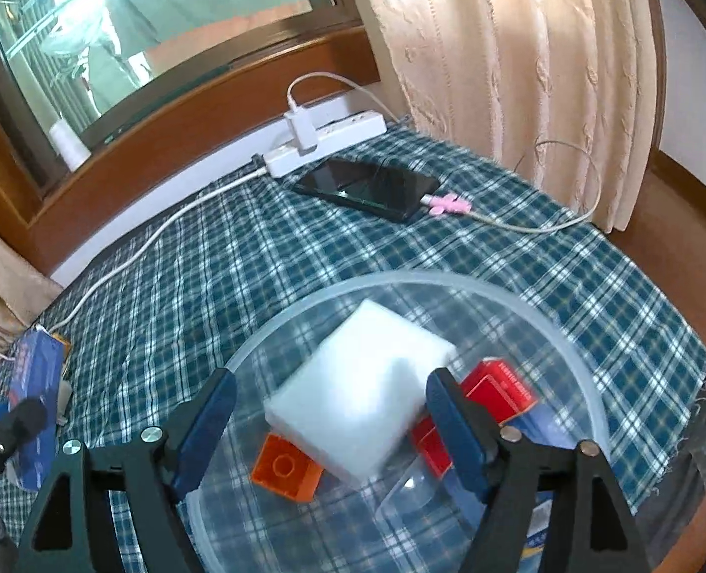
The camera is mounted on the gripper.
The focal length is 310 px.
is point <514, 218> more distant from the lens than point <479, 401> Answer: yes
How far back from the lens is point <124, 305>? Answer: roughly 319 millimeters
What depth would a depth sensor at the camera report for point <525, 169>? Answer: roughly 628 millimeters
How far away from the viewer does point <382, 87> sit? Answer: roughly 422 millimeters
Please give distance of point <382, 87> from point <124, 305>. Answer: roughly 504 millimeters
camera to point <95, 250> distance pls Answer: roughly 445 millimeters
